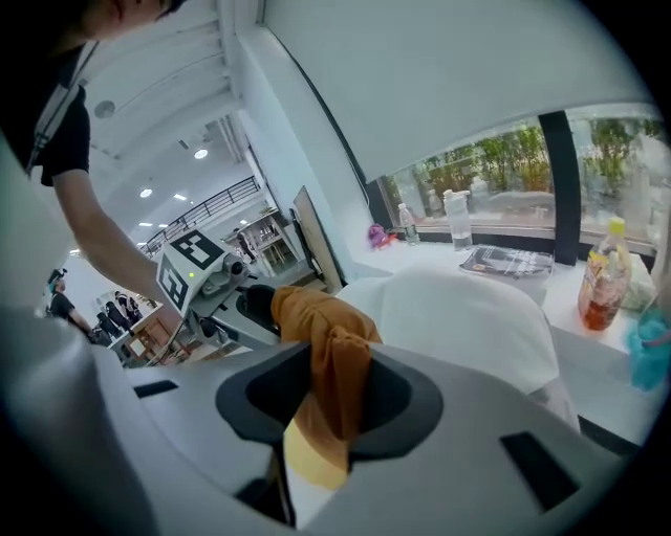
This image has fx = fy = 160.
**Which lies at a shorter distance from the camera: pixel <288, 205> or pixel <477, 307>? Tell me briefly.**
Out of pixel <288, 205> and pixel <477, 307>, closest to the camera is pixel <477, 307>.

**Depth to pixel <328, 248>, please. Tell me briefly.**
Relative to the camera, pixel <328, 248> sits at a depth of 138.4 centimeters.

**Compare pixel <478, 326> with pixel <295, 162>: which one is closer to the camera? Tell me briefly.**
Of pixel <478, 326> and pixel <295, 162>, the one in front from the camera's view is pixel <478, 326>.

**Which has the larger depth value, pixel <302, 128> or pixel <478, 324>? Tell me briefly.**
Of pixel <302, 128> and pixel <478, 324>, the camera is farther from pixel <302, 128>.

